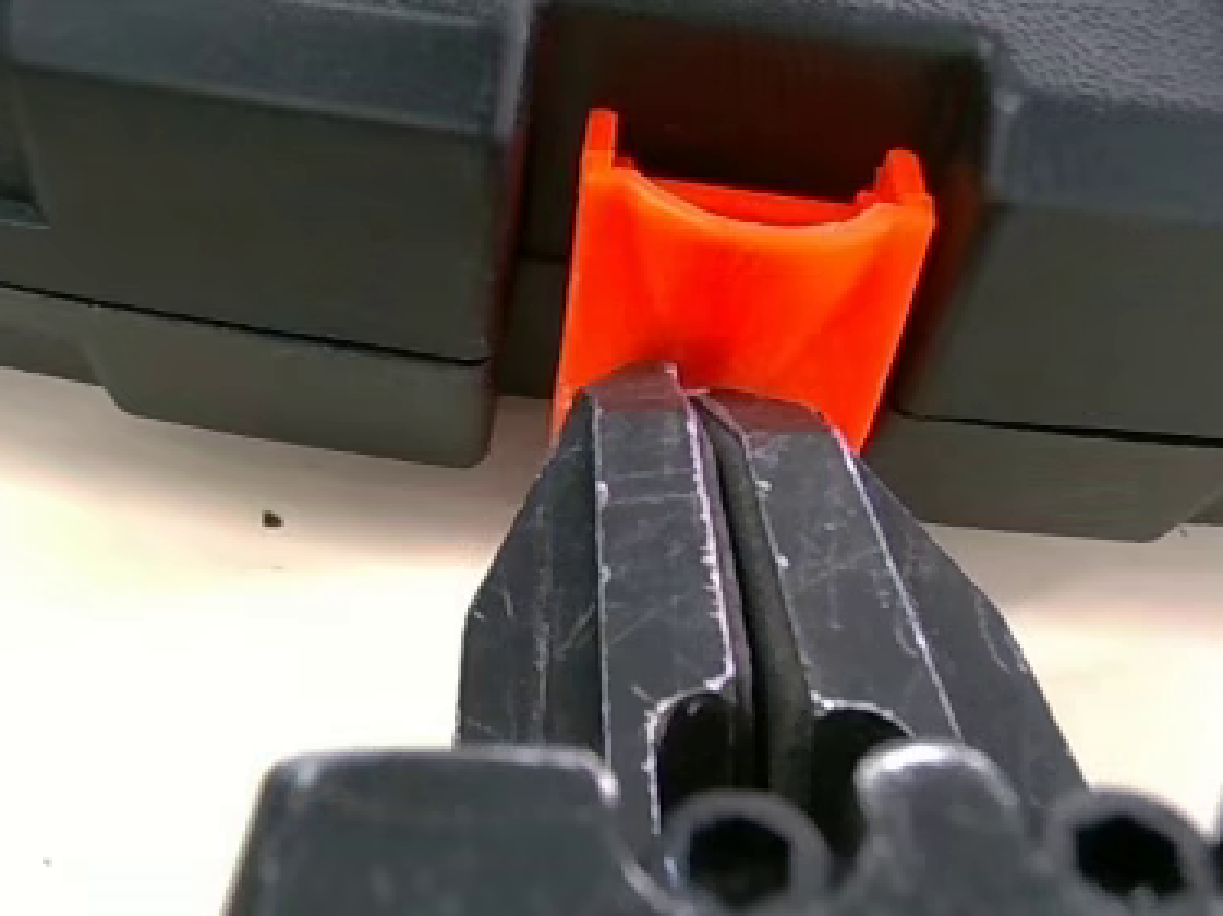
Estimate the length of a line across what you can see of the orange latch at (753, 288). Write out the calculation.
Physical size ≈ 2.5 cm
Opposite edges: (573, 268), (908, 306)
Size in the image = √((908 − 573)² + (306 − 268)²) = 337 px
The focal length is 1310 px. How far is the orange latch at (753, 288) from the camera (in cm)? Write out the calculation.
Depth = focal length × physical size / size in the image = 1310 × 2.5 / 337 = 9.7 cm
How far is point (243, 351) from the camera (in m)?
0.119
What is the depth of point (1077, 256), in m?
0.096
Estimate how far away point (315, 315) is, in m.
0.111
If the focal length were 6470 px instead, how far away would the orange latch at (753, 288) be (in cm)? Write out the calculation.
Depth = focal length × physical size / size in the image = 6470 × 2.5 / 337 = 48.0 cm
